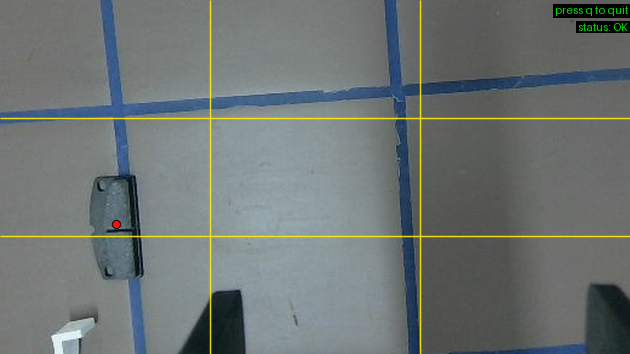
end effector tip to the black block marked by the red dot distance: 39.2 cm.
